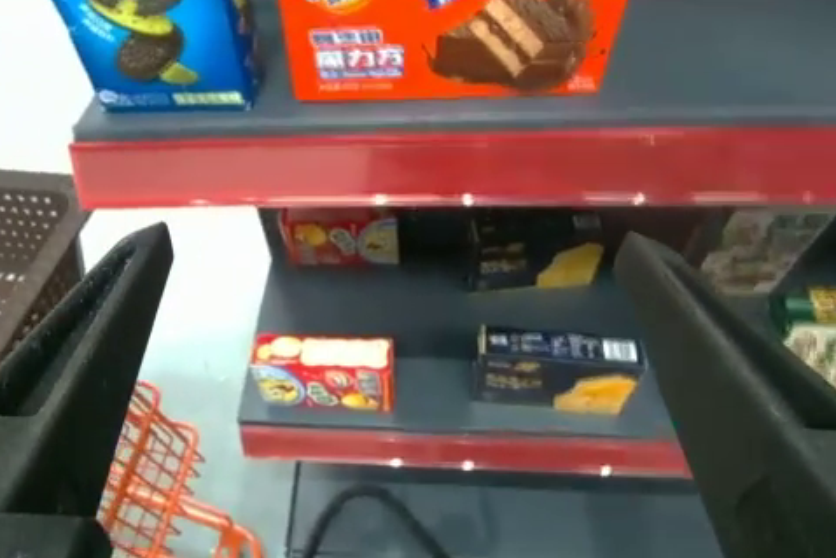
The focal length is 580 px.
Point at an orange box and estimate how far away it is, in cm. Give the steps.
Pixel: (408, 28)
Edge pixels: (285, 30), (616, 30)
Size in pixels = 616 - 285 = 331 px
Actual size ≈ 17.0 cm
Distance from the camera = focal length · actual size / size in pixels = 580 · 17.0 / 331 = 29.8 cm
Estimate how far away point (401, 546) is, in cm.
110.6
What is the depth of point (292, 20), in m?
0.296
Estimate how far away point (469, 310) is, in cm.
80.2
